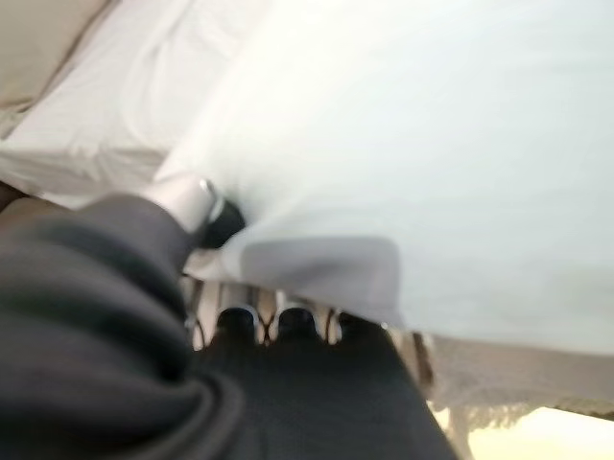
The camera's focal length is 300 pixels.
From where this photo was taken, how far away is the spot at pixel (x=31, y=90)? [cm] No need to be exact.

59

